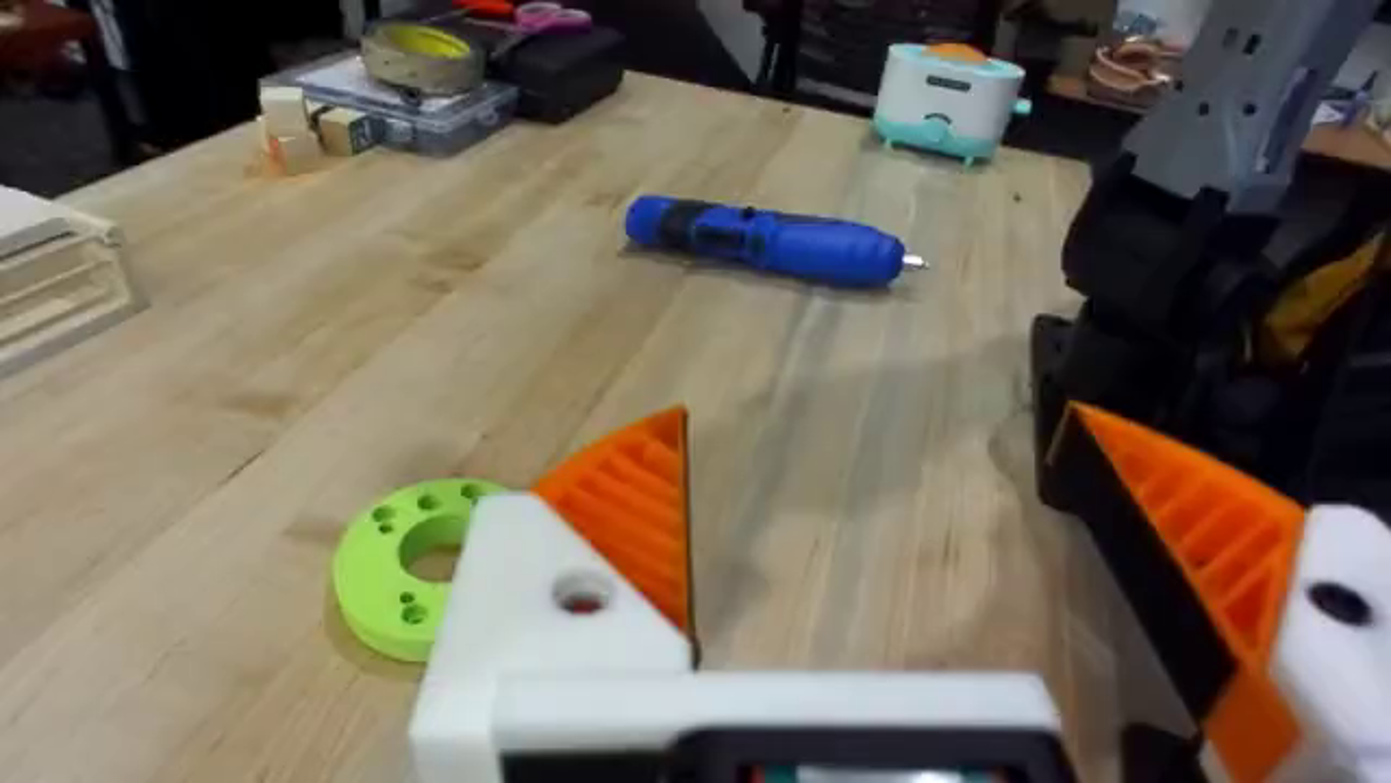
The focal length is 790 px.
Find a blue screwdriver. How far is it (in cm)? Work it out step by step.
Pixel: (813, 249)
Edges: (626, 217), (924, 266)
Apparent size = √((924 − 626)² + (266 − 217)²) = 302 px
True size ≈ 22.6 cm
Distance = focal length × true size / apparent size = 790 × 22.6 / 302 = 59.1 cm
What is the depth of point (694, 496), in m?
0.398
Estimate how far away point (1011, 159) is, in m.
0.840
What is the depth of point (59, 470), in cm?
37.0
